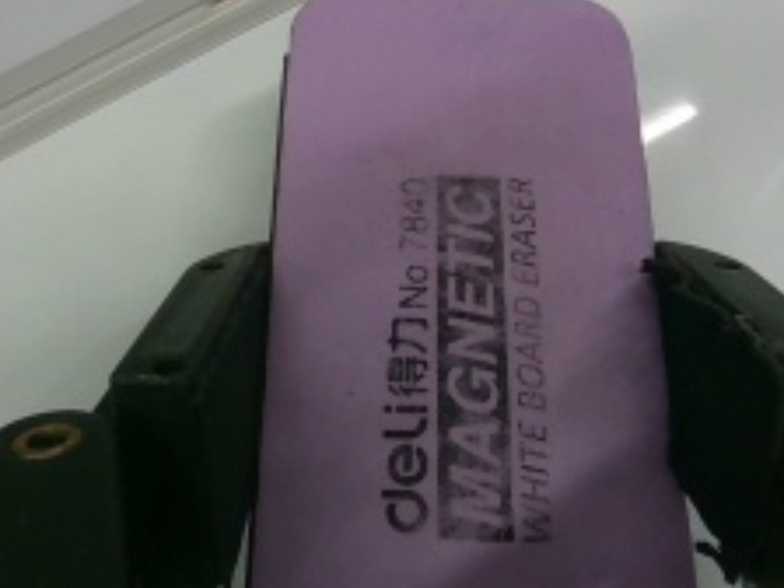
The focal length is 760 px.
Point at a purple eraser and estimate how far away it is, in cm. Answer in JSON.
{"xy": [474, 558], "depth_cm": 7.6}
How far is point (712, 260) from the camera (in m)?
0.088
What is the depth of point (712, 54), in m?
0.141
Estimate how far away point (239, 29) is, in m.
0.149
